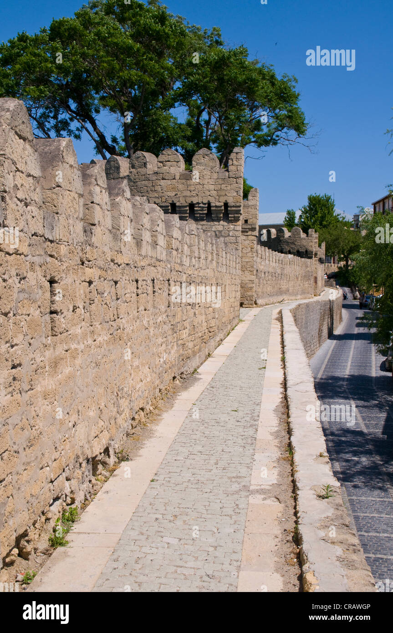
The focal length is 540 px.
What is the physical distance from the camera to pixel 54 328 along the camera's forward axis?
335 centimetres

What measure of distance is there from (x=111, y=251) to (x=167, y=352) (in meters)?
2.65

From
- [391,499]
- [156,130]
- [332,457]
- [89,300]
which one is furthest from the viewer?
[156,130]

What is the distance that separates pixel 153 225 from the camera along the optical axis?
616cm

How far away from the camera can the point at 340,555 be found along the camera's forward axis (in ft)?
9.78

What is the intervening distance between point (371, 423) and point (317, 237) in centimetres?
2861

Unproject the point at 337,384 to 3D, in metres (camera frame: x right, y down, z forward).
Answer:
(5.31, 2.55, 20.48)

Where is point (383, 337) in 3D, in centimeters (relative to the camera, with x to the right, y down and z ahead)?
(584, 65, 1700)

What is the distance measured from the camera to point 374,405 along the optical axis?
1717cm

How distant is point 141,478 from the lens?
427 cm

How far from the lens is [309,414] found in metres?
5.83

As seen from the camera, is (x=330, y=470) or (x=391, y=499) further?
(x=391, y=499)

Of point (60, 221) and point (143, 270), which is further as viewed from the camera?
point (143, 270)

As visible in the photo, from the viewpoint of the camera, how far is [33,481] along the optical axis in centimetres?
302

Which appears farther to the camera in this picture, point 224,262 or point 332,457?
point 224,262

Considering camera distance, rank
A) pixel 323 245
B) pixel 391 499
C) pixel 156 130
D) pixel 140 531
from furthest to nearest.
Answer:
1. pixel 323 245
2. pixel 156 130
3. pixel 391 499
4. pixel 140 531

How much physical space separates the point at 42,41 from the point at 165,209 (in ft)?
46.6

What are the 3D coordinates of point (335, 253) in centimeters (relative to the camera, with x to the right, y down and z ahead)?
(1515, -688, 5922)

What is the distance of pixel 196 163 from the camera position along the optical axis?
16.1 m

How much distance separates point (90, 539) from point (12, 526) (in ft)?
2.18

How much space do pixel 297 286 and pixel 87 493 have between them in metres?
29.5

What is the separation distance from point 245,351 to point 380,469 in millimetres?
3289

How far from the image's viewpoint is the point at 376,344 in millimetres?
18438
